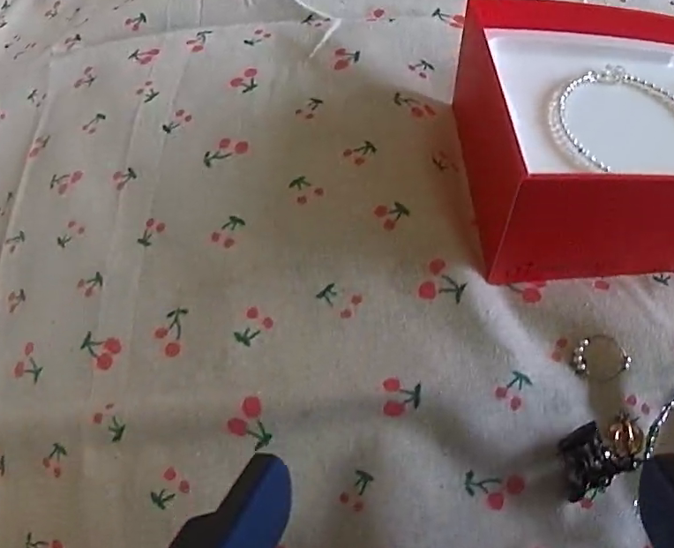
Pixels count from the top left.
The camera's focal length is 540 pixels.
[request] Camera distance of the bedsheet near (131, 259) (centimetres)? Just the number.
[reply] 19.6
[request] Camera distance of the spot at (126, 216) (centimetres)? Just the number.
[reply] 20.6
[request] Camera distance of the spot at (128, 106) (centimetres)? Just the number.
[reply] 23.4
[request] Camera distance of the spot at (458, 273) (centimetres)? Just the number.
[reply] 17.6
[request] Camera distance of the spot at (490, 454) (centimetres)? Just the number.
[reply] 15.2
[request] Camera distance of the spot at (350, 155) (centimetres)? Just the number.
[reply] 20.3
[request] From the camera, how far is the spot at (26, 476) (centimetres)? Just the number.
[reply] 16.3
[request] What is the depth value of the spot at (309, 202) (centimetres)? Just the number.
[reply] 19.5
